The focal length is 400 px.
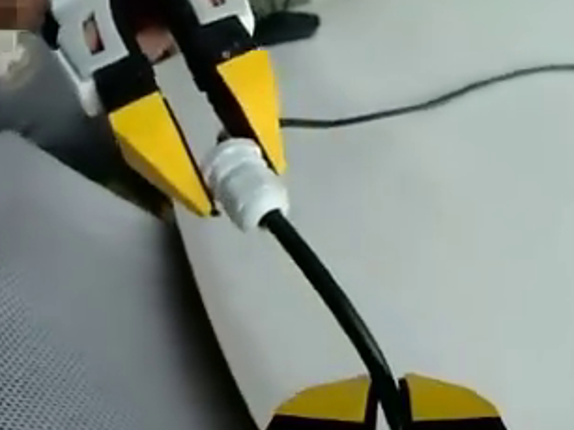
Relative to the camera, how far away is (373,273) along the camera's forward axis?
0.891 feet

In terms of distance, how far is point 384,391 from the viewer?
0.107m

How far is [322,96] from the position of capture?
0.415 m

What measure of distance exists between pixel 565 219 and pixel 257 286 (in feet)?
0.798

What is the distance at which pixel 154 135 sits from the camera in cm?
13.4

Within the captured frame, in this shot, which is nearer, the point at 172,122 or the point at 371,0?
the point at 172,122

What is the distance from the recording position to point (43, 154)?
0.286 metres

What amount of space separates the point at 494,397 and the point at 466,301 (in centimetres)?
6.9

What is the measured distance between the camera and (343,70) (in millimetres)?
439

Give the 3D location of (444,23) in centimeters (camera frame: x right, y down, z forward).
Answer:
(20.9, -26.8, 47.2)

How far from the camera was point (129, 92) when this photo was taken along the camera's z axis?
13.3 cm

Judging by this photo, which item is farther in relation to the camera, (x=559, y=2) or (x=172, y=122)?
(x=559, y=2)

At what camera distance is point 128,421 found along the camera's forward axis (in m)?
0.212

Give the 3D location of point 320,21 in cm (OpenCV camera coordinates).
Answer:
(4.1, -28.6, 53.8)

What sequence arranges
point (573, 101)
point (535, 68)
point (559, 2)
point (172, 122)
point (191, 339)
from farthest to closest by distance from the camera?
point (559, 2) → point (535, 68) → point (573, 101) → point (191, 339) → point (172, 122)

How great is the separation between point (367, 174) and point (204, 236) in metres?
0.147

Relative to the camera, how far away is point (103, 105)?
0.434 ft

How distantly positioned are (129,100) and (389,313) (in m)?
0.201

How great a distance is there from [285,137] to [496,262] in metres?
0.230

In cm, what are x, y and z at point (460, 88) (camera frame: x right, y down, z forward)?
(18.1, -13.4, 37.5)

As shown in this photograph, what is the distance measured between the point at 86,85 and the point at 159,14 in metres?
0.063

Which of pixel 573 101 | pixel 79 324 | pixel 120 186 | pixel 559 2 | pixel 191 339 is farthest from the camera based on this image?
pixel 120 186
